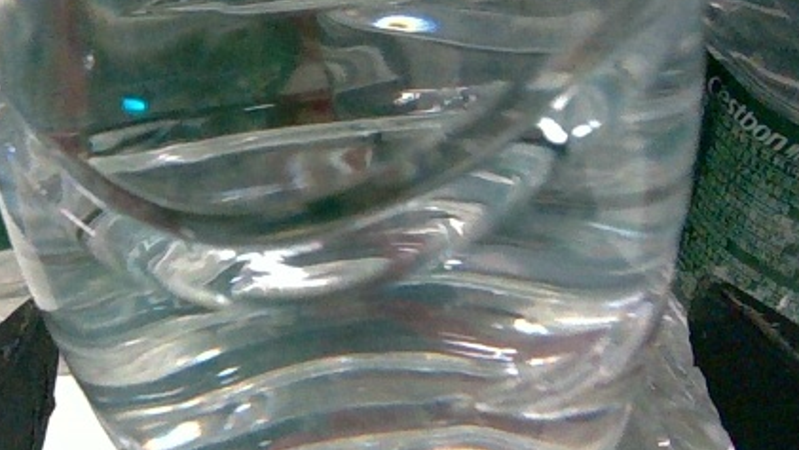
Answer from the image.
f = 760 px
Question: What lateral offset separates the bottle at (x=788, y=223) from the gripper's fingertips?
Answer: 6.7 cm to the right.

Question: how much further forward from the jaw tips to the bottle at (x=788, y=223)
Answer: 1.9 cm.

